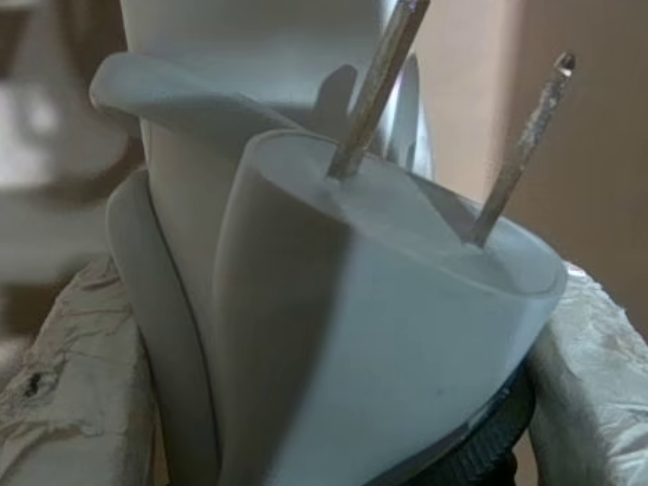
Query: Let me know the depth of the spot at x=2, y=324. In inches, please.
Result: Roughly 12.2 in from the viewpoint.
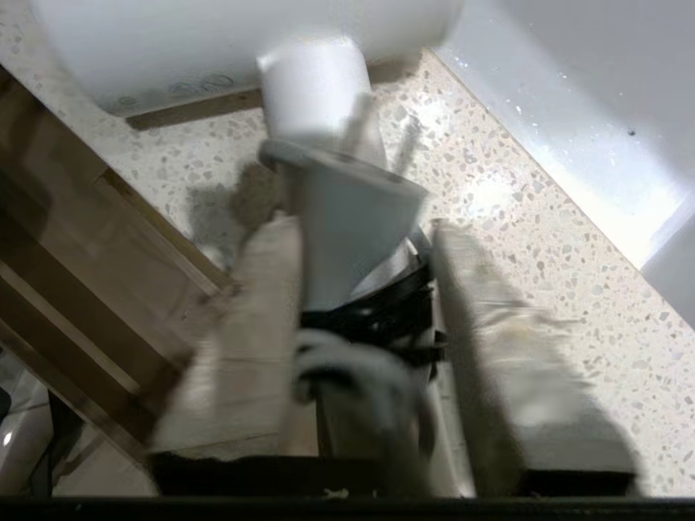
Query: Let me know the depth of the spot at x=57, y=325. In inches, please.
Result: Roughly 24.6 in from the viewpoint.
